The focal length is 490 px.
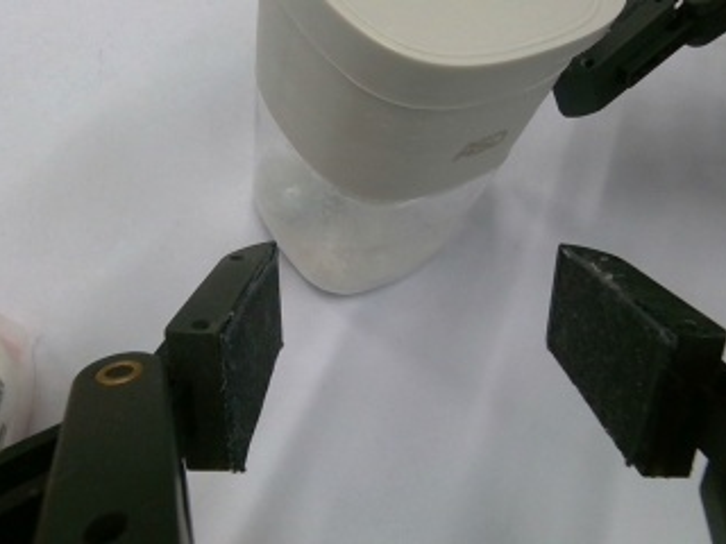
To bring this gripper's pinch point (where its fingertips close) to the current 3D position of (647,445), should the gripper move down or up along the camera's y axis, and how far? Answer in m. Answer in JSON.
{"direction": "down", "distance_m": 0.025}

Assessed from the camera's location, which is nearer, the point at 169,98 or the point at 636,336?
the point at 636,336

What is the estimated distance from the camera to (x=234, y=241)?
0.20 m

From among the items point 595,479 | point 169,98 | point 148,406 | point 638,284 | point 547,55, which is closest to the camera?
point 148,406

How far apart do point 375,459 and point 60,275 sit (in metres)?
0.13

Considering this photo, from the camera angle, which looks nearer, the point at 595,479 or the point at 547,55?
the point at 547,55

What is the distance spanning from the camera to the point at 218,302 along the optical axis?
8.0cm

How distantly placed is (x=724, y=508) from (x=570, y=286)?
0.04 metres

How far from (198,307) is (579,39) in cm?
10.7

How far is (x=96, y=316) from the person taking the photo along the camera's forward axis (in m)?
0.17

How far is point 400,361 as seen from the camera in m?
0.19

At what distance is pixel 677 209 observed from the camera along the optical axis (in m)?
0.26

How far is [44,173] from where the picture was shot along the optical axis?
0.19 meters

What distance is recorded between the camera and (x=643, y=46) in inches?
6.01

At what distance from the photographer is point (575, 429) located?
18.9cm

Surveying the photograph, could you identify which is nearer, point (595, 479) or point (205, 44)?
point (595, 479)

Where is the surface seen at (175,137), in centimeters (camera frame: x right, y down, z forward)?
(-8.1, -5.8, 21.3)

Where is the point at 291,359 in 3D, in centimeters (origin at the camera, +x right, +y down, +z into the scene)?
(-2.6, 3.2, 17.9)

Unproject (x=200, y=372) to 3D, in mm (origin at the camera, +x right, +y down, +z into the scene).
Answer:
(-24, 15, 72)

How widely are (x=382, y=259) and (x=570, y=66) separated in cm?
9.1

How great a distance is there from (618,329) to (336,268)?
11.5cm

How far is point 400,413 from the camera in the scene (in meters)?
0.18

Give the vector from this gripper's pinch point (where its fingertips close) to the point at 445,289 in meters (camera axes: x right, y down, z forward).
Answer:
(0.024, 0.005, 0.094)

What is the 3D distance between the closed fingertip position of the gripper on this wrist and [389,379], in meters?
0.08

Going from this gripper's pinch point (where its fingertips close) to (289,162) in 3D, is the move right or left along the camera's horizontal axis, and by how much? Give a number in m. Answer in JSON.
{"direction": "left", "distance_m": 0.035}

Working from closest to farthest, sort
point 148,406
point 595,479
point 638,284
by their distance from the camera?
point 148,406
point 638,284
point 595,479

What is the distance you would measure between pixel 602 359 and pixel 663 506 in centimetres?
14.0
